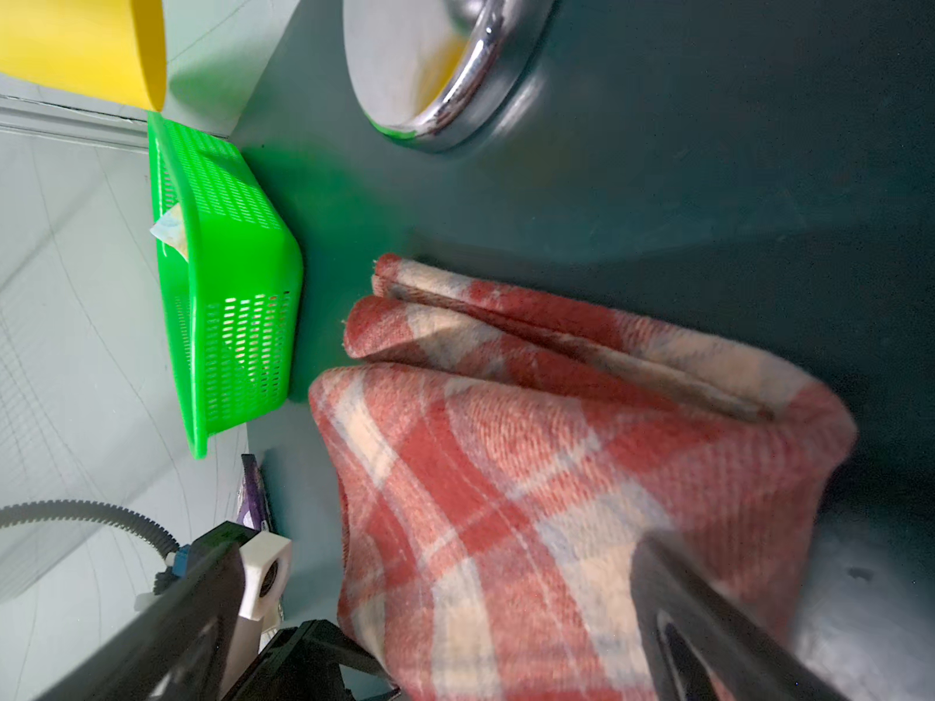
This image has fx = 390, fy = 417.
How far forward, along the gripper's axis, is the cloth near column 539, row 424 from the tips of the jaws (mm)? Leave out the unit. 29
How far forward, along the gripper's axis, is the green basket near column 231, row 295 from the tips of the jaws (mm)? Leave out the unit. 251
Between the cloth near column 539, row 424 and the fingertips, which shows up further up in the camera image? the cloth near column 539, row 424
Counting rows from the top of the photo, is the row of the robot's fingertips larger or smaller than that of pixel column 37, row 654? smaller
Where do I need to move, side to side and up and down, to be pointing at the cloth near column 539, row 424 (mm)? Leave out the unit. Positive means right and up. 32, 19
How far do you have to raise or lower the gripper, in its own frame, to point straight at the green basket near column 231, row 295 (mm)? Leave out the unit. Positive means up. -25
